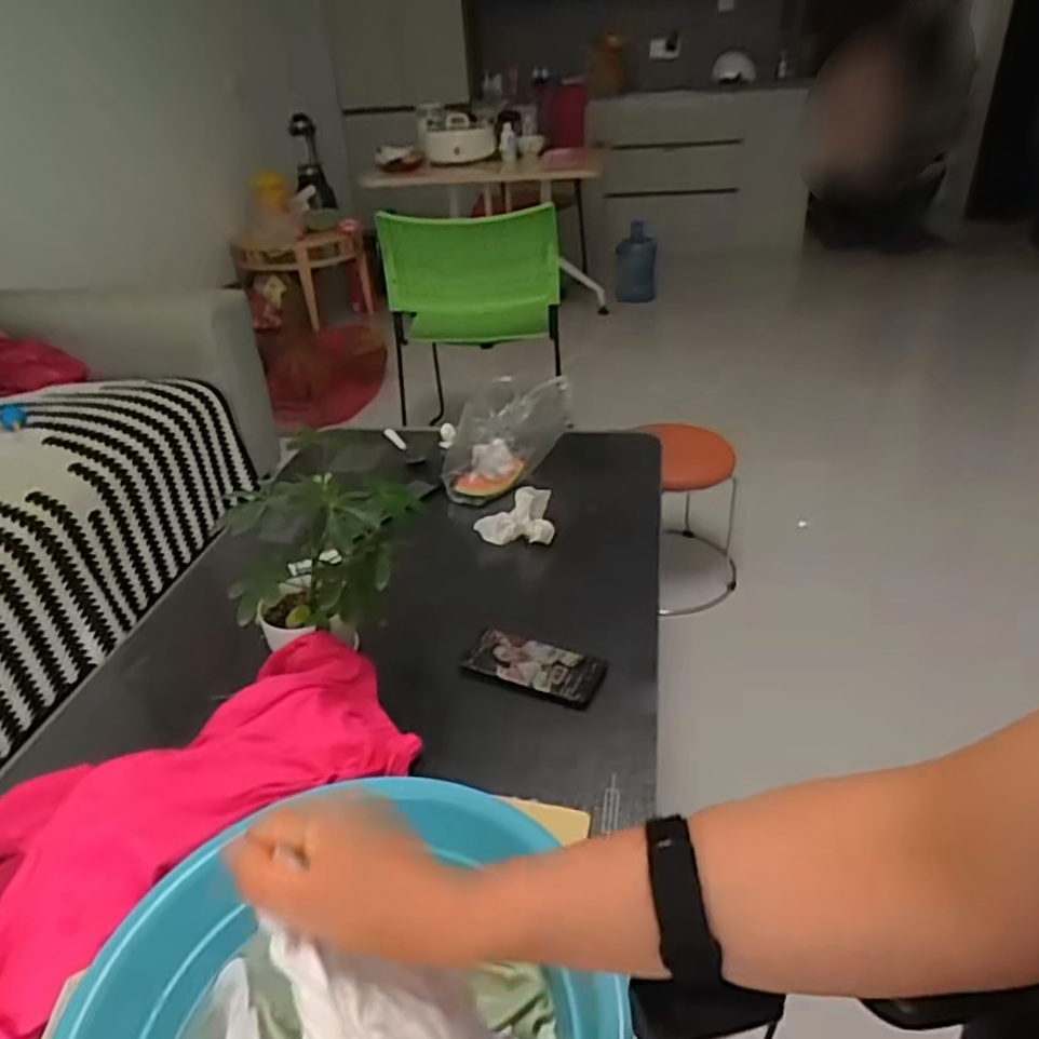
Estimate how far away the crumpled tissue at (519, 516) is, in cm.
113.6
